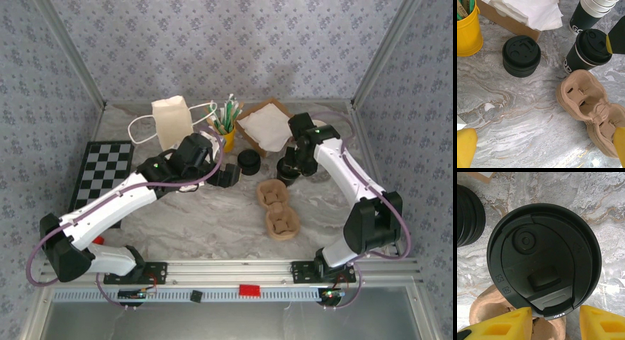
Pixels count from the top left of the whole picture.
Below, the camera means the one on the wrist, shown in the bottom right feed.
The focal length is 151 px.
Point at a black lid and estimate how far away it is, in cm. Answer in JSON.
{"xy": [544, 260], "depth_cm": 10.1}
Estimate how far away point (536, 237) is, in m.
0.099
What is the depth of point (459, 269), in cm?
24.5
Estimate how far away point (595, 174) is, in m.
0.196
